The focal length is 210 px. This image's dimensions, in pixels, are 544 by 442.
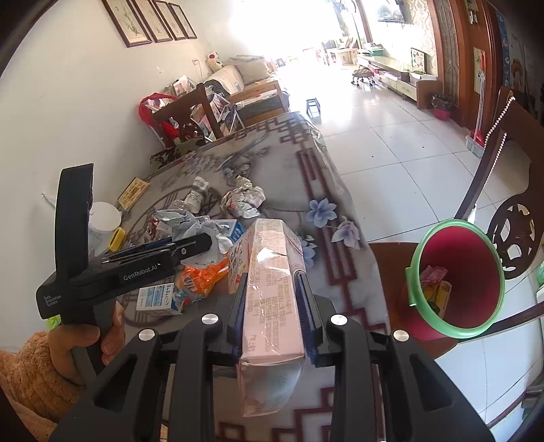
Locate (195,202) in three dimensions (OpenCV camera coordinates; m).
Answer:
(-0.178, -0.062, 0.460)

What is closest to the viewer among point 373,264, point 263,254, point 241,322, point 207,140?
point 241,322

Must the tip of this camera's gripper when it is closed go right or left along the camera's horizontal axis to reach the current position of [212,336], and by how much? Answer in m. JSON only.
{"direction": "left", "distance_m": 0.024}

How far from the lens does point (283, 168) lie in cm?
47.7

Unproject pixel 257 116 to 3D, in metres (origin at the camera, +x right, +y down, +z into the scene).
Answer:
(-0.158, -1.214, 2.021)

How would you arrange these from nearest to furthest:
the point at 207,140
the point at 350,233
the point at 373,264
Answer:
1. the point at 373,264
2. the point at 350,233
3. the point at 207,140

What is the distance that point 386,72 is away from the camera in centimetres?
192.7

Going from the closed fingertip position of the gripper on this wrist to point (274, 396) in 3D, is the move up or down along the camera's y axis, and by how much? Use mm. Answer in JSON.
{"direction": "down", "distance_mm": 46}

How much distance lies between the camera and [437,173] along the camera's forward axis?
1.146m

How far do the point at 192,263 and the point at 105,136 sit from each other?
3.506 feet

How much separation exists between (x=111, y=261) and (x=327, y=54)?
510.1cm

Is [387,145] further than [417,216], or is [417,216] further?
[387,145]

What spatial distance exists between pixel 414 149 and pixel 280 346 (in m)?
1.870

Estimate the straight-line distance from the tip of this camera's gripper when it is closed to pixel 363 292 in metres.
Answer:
0.188

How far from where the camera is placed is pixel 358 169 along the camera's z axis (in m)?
1.425

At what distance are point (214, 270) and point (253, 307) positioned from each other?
10.08 inches

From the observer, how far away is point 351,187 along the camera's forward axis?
1345 mm

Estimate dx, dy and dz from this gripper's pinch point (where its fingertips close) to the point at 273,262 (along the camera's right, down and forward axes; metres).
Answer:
(0.000, -0.017, -0.010)

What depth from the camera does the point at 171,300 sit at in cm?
31.9

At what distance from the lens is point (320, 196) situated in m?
0.389

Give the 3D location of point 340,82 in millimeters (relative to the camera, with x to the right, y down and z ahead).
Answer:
(1099, -2371, 2622)

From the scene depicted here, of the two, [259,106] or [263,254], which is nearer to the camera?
[263,254]

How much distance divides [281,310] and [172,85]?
71.95 inches

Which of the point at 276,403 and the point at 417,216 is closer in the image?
the point at 276,403

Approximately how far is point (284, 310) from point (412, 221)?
49.63 inches

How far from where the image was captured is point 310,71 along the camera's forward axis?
3.475 m

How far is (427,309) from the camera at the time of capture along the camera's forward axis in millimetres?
263
